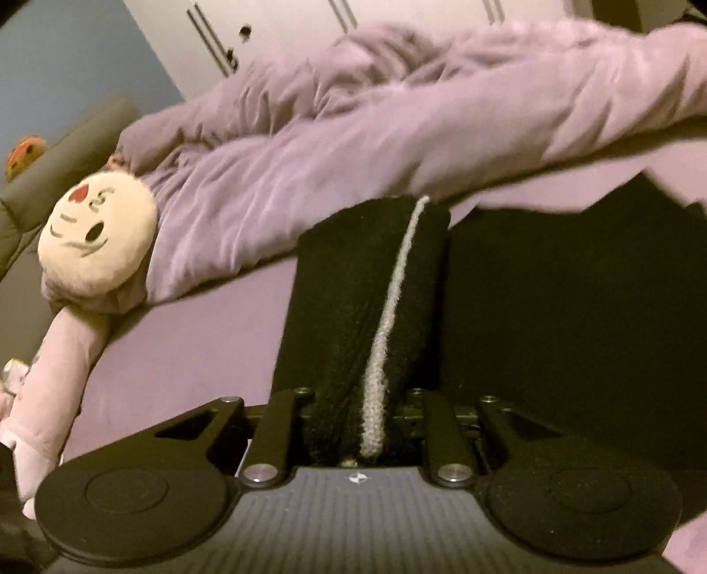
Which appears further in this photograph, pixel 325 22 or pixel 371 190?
pixel 325 22

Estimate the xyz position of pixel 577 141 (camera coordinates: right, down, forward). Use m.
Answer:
(0.271, -0.195, 0.304)

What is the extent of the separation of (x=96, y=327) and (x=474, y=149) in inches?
29.37

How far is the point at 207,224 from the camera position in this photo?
1.532 ft

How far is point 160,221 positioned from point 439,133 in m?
0.505

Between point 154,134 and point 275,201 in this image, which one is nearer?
point 275,201

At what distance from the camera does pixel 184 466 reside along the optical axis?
0.054m

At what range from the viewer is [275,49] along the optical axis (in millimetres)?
1524

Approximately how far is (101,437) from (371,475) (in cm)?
53.3

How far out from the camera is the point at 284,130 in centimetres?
63.7

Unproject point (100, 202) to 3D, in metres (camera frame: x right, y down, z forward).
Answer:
(-0.501, -0.189, 0.481)

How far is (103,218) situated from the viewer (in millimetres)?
469

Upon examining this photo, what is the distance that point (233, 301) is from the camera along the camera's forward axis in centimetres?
44.0

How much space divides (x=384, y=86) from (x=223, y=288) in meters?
0.496

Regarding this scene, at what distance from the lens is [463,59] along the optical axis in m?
0.533

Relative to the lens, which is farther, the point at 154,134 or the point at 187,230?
the point at 154,134

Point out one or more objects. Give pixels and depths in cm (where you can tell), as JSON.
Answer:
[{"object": "crumpled pink duvet", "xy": [397, 132], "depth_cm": 36.3}, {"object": "round cream plush face pillow", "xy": [97, 238], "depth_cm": 45.3}, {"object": "pink plush toy", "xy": [53, 375]}]

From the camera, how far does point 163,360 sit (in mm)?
422
